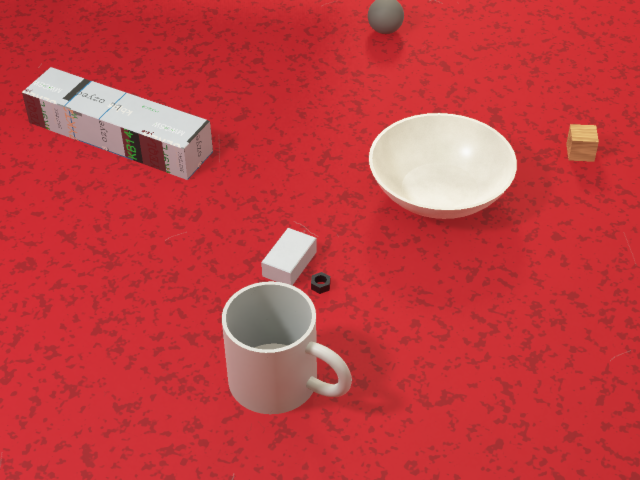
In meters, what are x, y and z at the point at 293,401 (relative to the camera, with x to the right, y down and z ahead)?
(-0.021, 0.125, 0.873)

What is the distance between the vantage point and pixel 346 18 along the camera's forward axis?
1259 mm

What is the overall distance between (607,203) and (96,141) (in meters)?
0.491

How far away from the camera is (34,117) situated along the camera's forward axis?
44.16 inches

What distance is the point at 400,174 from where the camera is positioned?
1063 millimetres

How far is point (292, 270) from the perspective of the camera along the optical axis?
961 millimetres

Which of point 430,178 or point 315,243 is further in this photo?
point 430,178

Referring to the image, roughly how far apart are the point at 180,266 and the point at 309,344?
0.196 meters

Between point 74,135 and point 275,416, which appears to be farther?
point 74,135

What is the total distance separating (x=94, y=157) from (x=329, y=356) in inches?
15.10

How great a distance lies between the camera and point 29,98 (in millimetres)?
1105

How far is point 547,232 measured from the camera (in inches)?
40.02

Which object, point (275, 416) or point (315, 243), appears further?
point (315, 243)

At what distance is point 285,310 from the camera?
0.890m

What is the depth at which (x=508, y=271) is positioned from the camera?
3.225 feet

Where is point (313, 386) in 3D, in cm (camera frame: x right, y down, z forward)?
(-0.5, 11.3, 86.9)

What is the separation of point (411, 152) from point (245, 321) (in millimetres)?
278
